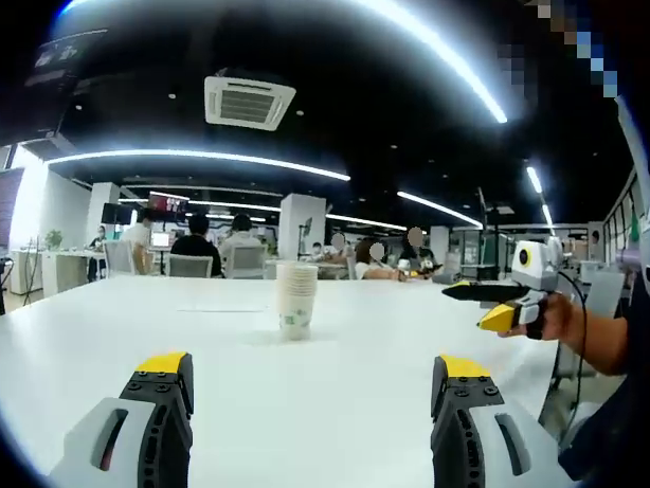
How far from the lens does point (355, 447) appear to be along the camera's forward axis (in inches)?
4.74

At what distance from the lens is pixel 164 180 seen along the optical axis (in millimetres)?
4900

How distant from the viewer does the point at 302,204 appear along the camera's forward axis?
5959 millimetres

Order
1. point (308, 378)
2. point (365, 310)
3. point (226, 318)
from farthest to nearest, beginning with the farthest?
1. point (365, 310)
2. point (226, 318)
3. point (308, 378)

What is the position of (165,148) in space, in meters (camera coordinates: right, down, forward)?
(-2.890, -1.812, 3.096)

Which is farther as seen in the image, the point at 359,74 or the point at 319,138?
the point at 319,138

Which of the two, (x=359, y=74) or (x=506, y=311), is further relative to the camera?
(x=359, y=74)

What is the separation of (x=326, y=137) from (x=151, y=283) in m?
3.065

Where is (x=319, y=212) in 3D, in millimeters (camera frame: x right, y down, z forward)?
(-157, -862, 6073)

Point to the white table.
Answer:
(77,341)

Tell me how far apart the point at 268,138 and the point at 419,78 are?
2.368 meters

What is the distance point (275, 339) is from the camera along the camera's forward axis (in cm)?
35.8

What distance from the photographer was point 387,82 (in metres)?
1.816

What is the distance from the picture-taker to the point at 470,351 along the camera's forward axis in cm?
29.2

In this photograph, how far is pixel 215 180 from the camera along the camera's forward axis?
5.217m

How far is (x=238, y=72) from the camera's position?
66.04 inches

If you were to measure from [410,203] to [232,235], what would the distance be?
4538mm

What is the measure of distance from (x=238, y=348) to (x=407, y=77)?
2.506 meters
